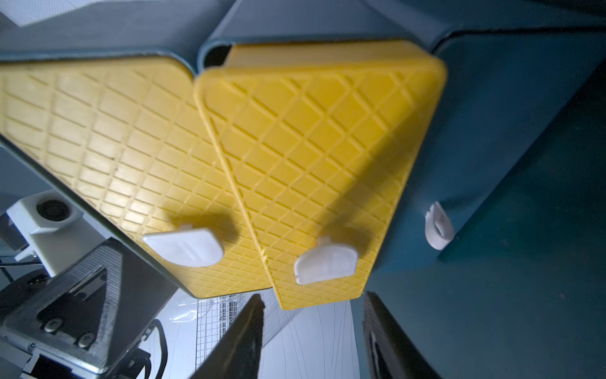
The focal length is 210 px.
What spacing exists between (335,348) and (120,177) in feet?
2.616

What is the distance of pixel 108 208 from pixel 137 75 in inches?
2.71

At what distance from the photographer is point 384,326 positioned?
6.5cm

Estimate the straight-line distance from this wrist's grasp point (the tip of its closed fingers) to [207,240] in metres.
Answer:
0.062

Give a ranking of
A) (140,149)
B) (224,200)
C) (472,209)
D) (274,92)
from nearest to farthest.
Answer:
(274,92)
(140,149)
(224,200)
(472,209)

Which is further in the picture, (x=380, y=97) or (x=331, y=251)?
(x=331, y=251)

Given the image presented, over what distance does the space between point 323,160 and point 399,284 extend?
0.265 m

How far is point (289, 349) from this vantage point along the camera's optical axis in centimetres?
68.5

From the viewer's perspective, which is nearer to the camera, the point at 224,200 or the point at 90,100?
the point at 90,100

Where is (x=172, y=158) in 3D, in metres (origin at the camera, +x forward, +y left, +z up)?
(0.083, 0.052, 0.010)

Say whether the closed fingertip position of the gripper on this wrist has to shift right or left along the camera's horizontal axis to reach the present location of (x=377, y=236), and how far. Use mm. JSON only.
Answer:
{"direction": "right", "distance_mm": 39}

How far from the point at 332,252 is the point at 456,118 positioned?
3.08 inches

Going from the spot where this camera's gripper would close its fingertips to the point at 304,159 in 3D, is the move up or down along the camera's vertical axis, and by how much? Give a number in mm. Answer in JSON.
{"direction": "up", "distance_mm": 60}

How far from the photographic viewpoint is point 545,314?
11.3 cm

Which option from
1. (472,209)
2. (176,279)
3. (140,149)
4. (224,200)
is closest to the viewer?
(140,149)

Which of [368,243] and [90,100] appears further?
[368,243]

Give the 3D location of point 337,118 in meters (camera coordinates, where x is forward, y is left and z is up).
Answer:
(0.064, -0.010, 0.019)

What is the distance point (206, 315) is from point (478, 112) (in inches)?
31.54

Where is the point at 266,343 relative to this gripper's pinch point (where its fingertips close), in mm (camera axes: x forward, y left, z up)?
(591, 128, -421)

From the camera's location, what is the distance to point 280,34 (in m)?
0.063

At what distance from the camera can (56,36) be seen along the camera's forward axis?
0.070m

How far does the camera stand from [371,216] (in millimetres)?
103

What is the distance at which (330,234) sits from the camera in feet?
0.355

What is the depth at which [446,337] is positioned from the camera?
0.633ft

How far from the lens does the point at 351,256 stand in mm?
110

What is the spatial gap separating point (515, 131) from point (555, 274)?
0.073 metres

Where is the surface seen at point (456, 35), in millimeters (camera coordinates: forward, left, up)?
(68, -48, 45)
